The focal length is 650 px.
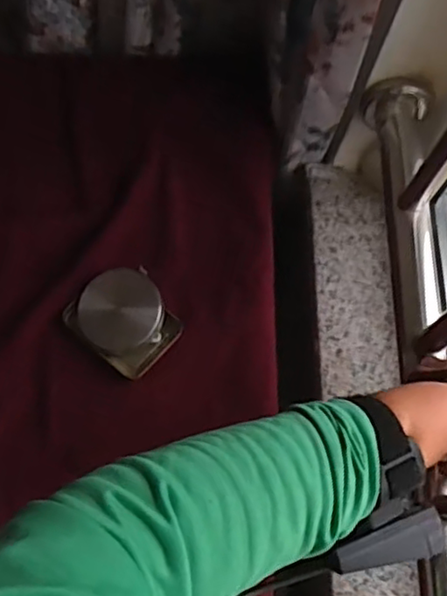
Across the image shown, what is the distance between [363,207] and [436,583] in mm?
390

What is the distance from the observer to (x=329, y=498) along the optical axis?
13.05 inches

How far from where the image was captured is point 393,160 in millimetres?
606

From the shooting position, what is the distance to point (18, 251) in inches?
24.59

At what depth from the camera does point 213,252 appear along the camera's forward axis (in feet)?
2.039

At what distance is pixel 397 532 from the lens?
38.2 centimetres

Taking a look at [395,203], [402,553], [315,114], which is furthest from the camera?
[315,114]

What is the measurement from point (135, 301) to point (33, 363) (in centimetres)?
10.8

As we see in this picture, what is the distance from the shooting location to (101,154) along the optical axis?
66.8 centimetres

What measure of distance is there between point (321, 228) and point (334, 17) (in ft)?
0.716

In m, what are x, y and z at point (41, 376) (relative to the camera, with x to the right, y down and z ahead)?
(-0.165, 0.071, 0.575)

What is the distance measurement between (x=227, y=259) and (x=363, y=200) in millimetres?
191

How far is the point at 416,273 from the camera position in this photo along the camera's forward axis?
56.5 cm

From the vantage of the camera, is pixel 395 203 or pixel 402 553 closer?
pixel 402 553

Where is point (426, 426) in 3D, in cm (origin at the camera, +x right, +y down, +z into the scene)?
(11.3, 7.3, 37.4)

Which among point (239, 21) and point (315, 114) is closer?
point (315, 114)

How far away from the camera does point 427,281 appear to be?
563 mm

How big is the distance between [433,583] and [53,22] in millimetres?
648

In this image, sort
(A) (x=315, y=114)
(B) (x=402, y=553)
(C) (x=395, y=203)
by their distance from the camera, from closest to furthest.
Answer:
(B) (x=402, y=553), (C) (x=395, y=203), (A) (x=315, y=114)

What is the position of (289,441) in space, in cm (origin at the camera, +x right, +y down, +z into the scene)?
(3.3, 7.4, 33.2)

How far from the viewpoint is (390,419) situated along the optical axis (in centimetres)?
36.6

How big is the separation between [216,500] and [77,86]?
0.532 metres
